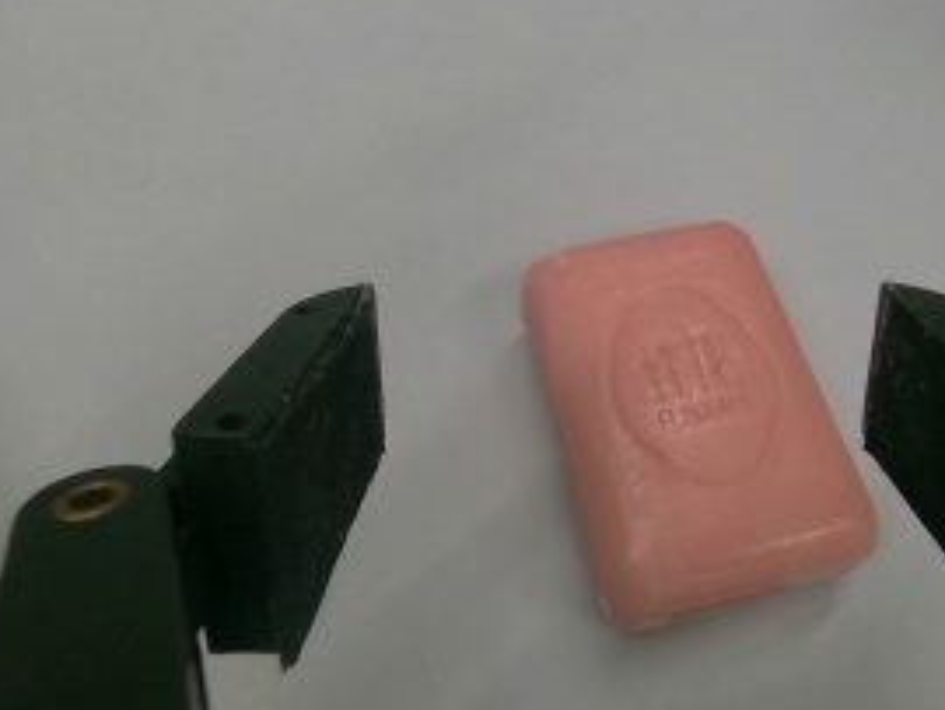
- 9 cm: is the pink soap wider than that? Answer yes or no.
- no
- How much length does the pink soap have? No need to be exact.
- ~7 cm
